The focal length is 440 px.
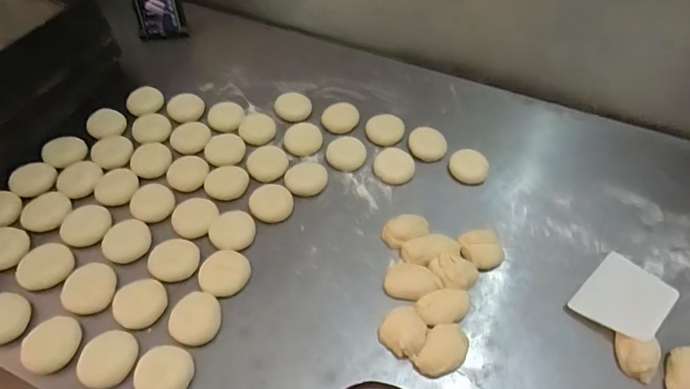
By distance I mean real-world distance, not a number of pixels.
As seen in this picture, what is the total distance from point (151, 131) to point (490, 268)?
612mm

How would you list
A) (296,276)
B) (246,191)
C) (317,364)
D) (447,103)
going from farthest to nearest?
1. (447,103)
2. (246,191)
3. (296,276)
4. (317,364)

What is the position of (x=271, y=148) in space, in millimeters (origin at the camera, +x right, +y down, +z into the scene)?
(-123, -77, 738)

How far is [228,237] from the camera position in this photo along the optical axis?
2.109ft

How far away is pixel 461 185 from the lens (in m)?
0.724

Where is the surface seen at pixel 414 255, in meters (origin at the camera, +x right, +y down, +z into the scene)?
(0.098, 0.087, 0.620)

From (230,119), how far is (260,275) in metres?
0.320

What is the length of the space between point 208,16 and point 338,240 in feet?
2.175

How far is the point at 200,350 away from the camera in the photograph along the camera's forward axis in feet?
1.803

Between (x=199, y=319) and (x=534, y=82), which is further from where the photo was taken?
(x=534, y=82)

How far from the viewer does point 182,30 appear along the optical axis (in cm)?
95.9

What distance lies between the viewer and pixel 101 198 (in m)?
0.680

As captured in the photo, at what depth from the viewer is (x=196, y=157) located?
2.354 ft

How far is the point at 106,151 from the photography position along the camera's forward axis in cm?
73.5

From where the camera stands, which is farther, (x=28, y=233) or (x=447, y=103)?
(x=447, y=103)

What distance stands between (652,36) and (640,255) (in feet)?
1.233

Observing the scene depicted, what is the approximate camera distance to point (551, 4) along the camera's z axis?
780 mm

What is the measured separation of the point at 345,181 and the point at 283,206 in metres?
0.112

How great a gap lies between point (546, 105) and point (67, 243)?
844 mm

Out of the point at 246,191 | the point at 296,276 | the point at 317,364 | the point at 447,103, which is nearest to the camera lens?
the point at 317,364

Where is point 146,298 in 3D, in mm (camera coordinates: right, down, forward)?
(-261, 137, 575)

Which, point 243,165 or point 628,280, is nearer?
point 628,280

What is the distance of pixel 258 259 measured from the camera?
631mm
